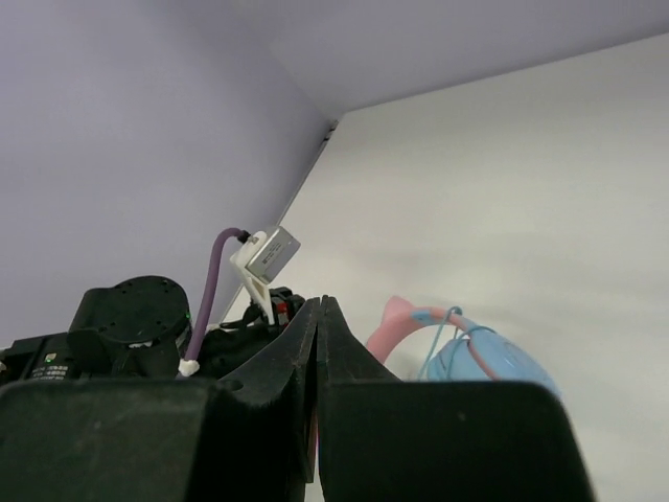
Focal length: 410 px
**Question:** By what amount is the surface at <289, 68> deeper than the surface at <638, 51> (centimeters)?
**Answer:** 37.8 cm.

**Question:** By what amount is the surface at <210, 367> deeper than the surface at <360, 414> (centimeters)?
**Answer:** 27.0 cm.

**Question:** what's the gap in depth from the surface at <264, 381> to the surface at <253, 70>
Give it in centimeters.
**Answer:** 78.5 cm.

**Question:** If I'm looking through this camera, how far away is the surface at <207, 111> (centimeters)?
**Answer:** 80.2 cm.

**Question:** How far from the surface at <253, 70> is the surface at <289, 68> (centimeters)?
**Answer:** 7.9 cm.

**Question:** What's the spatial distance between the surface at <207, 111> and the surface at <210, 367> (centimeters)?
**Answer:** 63.8 cm.

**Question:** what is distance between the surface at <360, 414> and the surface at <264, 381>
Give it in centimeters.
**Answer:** 4.9 cm.

